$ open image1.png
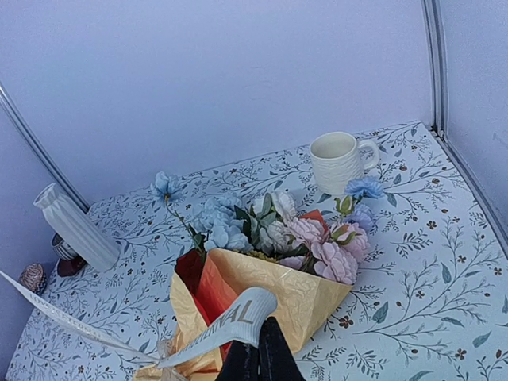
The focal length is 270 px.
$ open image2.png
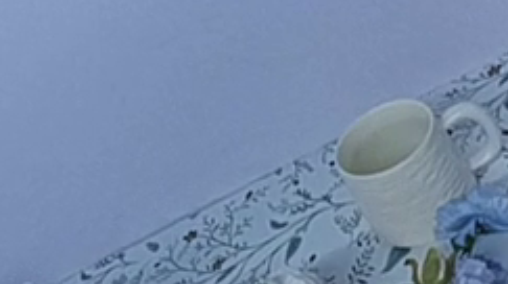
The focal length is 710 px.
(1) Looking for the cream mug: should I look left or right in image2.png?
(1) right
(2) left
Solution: 1
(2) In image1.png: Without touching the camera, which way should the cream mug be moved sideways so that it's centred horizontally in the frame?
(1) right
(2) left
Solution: 2
